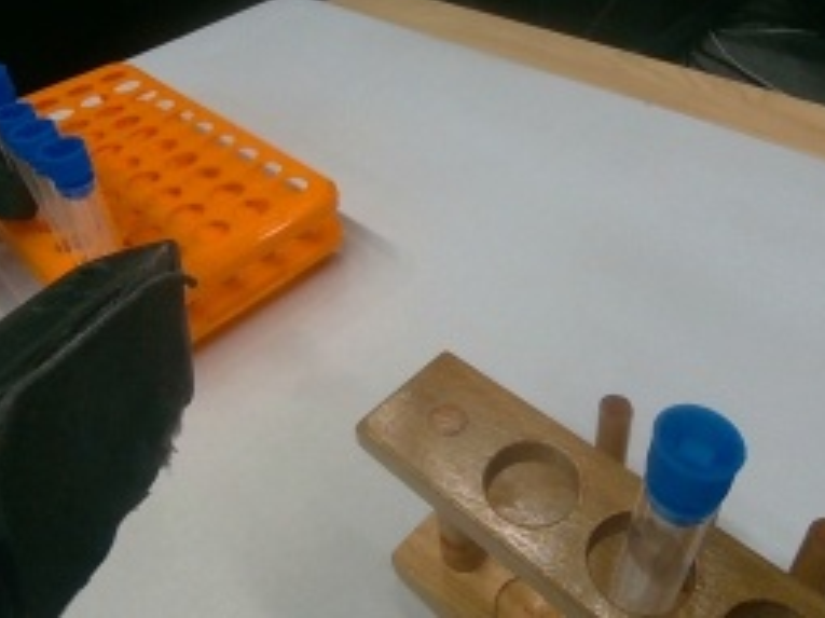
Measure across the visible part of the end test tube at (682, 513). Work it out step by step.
Actual size: about 1.4 cm
Endpoints: (639, 501), (714, 523)
Apparent size = sqrt((714 - 639)^2 + (523 - 501)^2) = 78 px
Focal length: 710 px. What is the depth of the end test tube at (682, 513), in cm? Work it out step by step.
Distance from the camera = focal length * actual size / apparent size = 710 * 1.4 / 78 = 12.7 cm
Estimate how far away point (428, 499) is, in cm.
17.2
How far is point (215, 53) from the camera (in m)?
0.594
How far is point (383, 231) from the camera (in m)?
0.385
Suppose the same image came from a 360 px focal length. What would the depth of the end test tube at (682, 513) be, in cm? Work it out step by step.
Distance from the camera = focal length * actual size / apparent size = 360 * 1.4 / 78 = 6.5 cm
